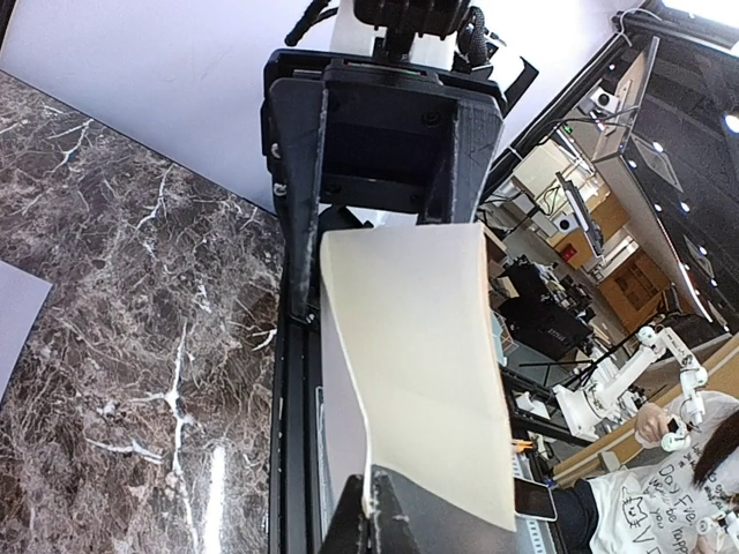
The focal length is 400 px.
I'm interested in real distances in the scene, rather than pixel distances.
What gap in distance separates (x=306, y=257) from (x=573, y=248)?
17.218ft

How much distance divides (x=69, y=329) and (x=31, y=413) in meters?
0.10

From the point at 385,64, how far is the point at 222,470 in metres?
0.35

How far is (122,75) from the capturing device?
1.833 feet

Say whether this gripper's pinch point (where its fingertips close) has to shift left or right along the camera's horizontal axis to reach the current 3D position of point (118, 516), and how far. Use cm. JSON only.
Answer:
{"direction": "left", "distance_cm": 19.5}

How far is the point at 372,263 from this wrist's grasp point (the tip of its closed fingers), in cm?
6.7

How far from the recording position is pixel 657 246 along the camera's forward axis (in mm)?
4453

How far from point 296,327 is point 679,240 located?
619.4cm

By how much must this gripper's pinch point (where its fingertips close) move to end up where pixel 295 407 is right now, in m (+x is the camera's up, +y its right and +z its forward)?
(-0.095, -0.078, 0.346)

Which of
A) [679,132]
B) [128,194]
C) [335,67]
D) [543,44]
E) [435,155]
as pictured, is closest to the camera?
[335,67]

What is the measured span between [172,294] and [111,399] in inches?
6.30

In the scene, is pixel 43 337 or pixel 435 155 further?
pixel 43 337

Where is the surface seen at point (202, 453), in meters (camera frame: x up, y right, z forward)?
(-0.163, -0.148, 0.328)

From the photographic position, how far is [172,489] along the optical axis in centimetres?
28.3

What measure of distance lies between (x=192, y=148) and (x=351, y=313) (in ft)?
2.22

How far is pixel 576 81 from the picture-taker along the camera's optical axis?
0.62m

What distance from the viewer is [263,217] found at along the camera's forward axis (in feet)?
2.22

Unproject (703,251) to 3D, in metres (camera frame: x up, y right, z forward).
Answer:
(0.382, 4.728, 4.018)

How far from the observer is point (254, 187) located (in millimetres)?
732

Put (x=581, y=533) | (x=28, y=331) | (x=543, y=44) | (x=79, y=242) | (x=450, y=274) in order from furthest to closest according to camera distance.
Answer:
(x=581, y=533)
(x=543, y=44)
(x=79, y=242)
(x=28, y=331)
(x=450, y=274)

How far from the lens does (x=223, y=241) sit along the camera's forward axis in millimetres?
559

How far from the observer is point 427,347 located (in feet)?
0.38

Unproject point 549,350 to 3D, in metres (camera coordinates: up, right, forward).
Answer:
(-0.703, 1.857, 3.562)

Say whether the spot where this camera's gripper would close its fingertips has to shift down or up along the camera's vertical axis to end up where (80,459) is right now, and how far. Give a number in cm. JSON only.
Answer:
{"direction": "down", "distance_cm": 9.4}

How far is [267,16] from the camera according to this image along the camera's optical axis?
538 mm

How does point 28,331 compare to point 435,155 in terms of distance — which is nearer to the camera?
point 435,155

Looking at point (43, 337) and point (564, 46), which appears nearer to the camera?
point (43, 337)
